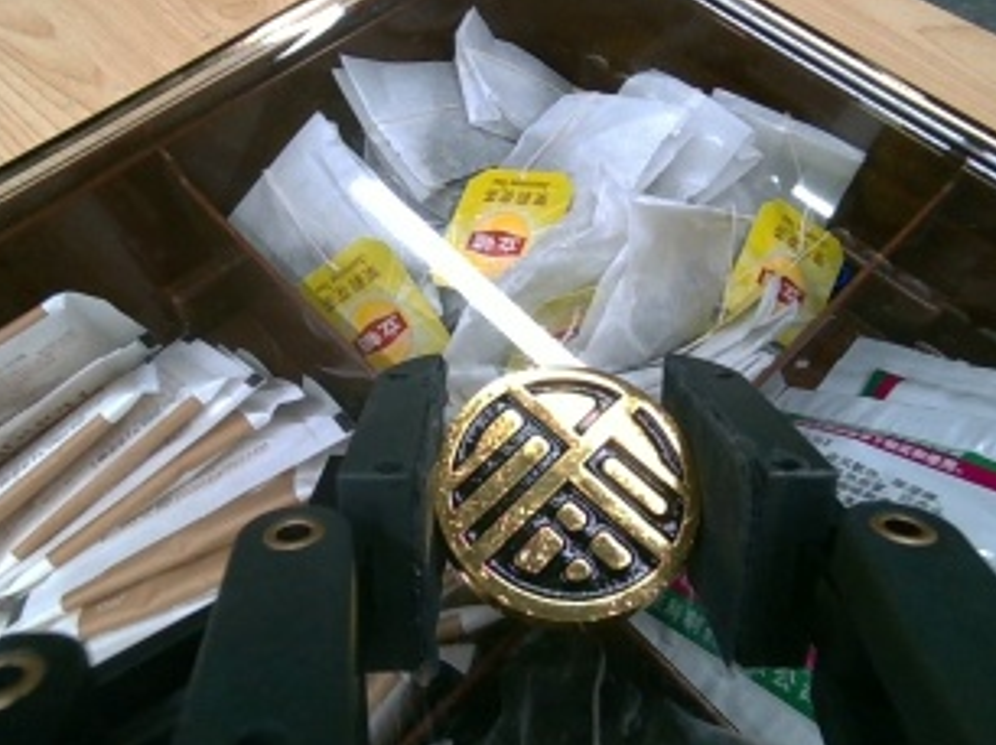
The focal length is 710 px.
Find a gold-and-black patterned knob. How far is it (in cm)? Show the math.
Position in the image: (564, 499)
Edges: (566, 372), (566, 619)
Size in pixels = 619 - 372 = 247 px
Physical size: about 3.1 cm
Depth = focal length * physical size / size in pixels = 710 * 3.1 / 247 = 8.9 cm
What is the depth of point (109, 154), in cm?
14.8
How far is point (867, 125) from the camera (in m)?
0.163
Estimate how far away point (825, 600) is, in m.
0.072
